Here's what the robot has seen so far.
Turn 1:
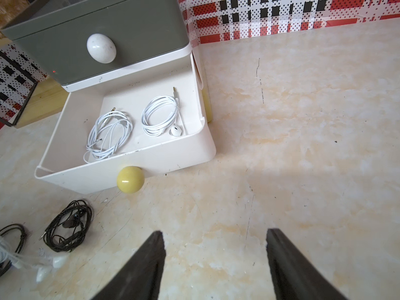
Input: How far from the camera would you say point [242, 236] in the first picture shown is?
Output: About 22.7 centimetres.
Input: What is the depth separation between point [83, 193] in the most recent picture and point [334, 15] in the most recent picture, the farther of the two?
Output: About 15.8 centimetres.
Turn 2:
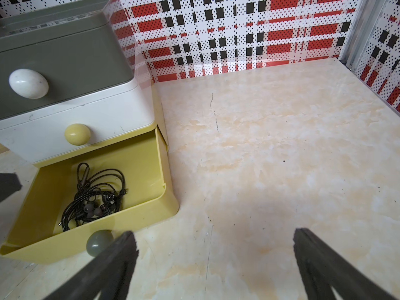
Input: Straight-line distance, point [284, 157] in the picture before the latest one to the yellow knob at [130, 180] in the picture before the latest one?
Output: About 22.6 centimetres.
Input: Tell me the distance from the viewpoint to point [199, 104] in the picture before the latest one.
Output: About 18.8 centimetres.
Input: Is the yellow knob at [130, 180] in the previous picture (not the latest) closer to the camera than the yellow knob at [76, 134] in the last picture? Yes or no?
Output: Yes.
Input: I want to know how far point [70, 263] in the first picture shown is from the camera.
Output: About 28.1 centimetres.
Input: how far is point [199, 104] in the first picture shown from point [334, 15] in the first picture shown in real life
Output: About 49.1 centimetres.
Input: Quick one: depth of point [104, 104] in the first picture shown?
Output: About 32.6 centimetres.
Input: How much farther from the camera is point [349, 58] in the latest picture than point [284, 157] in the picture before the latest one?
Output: 18.7 centimetres.
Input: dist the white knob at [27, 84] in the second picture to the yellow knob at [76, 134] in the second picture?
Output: About 7.0 centimetres.
